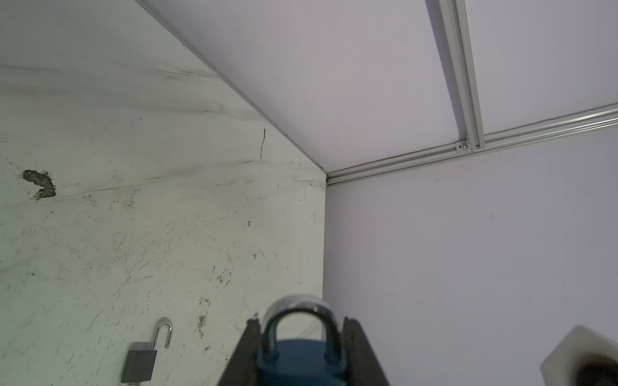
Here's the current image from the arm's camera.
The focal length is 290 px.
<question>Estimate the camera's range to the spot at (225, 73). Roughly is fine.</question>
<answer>about 0.55 m</answer>
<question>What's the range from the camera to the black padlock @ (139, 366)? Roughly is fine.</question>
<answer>about 0.34 m</answer>
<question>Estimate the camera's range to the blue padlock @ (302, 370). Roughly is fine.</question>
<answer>about 0.08 m</answer>
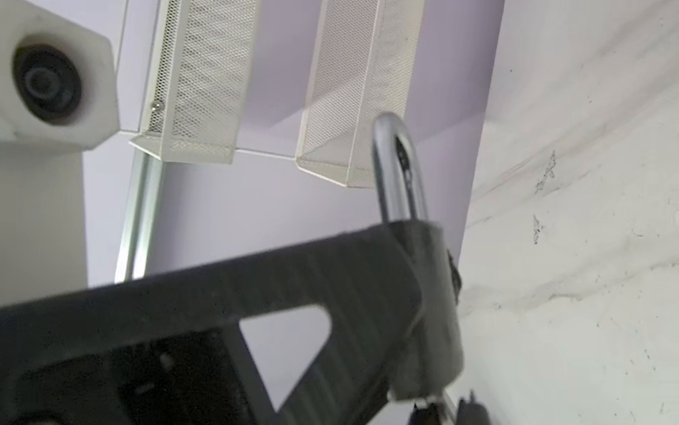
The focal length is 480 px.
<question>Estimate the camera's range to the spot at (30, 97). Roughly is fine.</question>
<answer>about 0.13 m</answer>
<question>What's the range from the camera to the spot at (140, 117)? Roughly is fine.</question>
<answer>about 0.59 m</answer>
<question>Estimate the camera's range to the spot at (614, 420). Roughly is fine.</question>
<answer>about 0.34 m</answer>
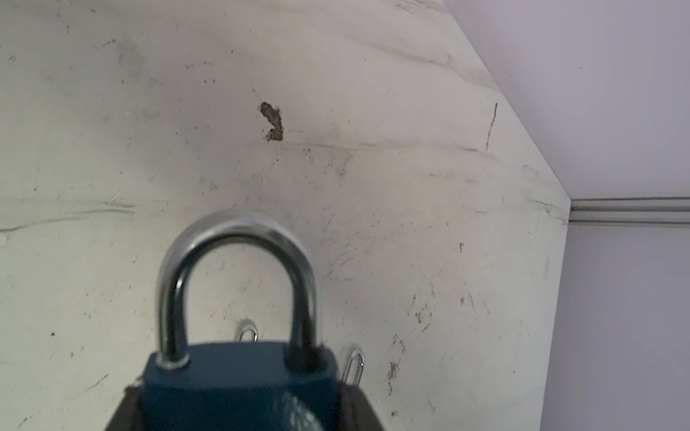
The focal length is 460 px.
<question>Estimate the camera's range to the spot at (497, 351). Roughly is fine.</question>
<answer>about 0.64 m</answer>
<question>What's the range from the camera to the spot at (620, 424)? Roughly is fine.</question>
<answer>about 0.74 m</answer>
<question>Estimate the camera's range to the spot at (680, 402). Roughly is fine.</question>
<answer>about 0.72 m</answer>
